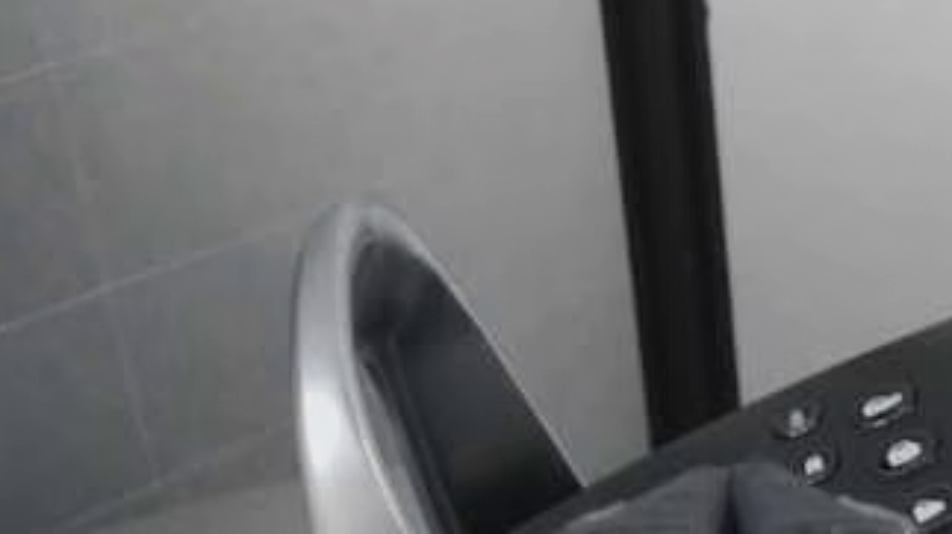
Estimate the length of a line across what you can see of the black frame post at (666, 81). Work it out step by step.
Physical size ≈ 2.5 cm
Edge pixels: (610, 87), (710, 77)
Size in pixels = √((710 - 610)² + (87 - 77)²) = 100 px
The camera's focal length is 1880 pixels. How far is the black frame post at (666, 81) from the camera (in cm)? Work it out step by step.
Depth = focal length · physical size / size in pixels = 1880 · 2.5 / 100 = 47.0 cm
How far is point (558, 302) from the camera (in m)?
0.491
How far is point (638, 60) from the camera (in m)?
0.472
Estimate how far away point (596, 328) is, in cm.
50.4
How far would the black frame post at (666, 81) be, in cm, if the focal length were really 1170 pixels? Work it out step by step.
Depth = focal length · physical size / size in pixels = 1170 · 2.5 / 100 = 29.2 cm
